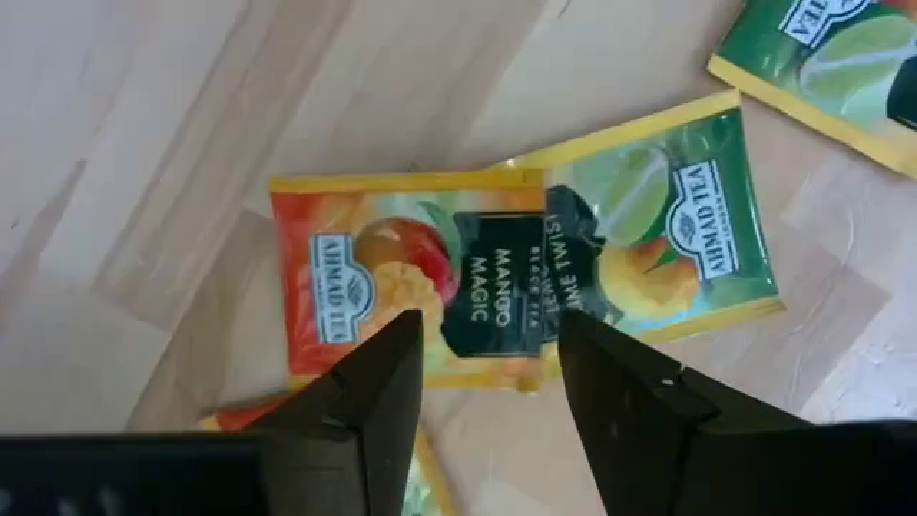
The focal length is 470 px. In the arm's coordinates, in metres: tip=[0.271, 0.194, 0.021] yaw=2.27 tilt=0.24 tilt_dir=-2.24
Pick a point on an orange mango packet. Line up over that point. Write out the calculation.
Orange mango packet: pixel (409, 271)
Spot straight below the gripper: (497, 310)
Offset right in the image ≈ -0.024 m
Offset up in the image ≈ 0.011 m
Image right, in the arm's axes = (cos(yaw), sin(yaw)) = (cos(2.27), sin(2.27)) = (-0.644, 0.765)
Image up, in the arm's axes = (-sin(yaw), cos(yaw)) = (-0.765, -0.644)
Move = offset right * image right + offset up * image up = -0.024 * (-0.644, 0.765) + 0.011 * (-0.765, -0.644) = (0.007, -0.025) m
Target = tip + move = (0.271, 0.194) + (0.007, -0.025) = (0.278, 0.169) m
Distance to move = sqrt(0.007^2 + (-0.025)^2) = 0.026 m
Lined up to begin with (within 0.02 m)? 0.026 >= 0.02, so no
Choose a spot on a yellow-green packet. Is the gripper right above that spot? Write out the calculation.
Yellow-green packet: pixel (666, 230)
Spot straight below the gripper: (497, 310)
Offset right in the image ≈ 0.047 m
Offset up in the image ≈ 0.023 m
Image right, in the arm's axes = (cos(yaw), sin(yaw)) = (cos(2.27), sin(2.27)) = (-0.644, 0.765)
Image up, in the arm's axes = (-sin(yaw), cos(yaw)) = (-0.765, -0.644)
Move = offset right * image right + offset up * image up = 0.047 * (-0.644, 0.765) + 0.023 * (-0.765, -0.644) = (-0.048, 0.021) m
Target = tip + move = (0.271, 0.194) + (-0.048, 0.021) = (0.223, 0.215) m
Distance to move = sqrt((-0.048)^2 + 0.021^2) = 0.052 m
Lined up (within 0.02 m)? 0.052 >= 0.02, so no
